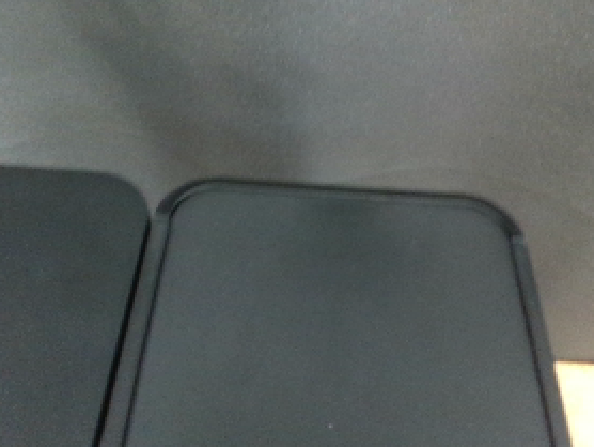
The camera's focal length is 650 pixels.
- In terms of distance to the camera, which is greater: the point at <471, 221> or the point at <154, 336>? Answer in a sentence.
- The farther one is the point at <471, 221>.
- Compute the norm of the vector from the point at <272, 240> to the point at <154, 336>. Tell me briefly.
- Around 4.6 cm.
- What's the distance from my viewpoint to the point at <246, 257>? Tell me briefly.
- Estimated at 20.0 cm.
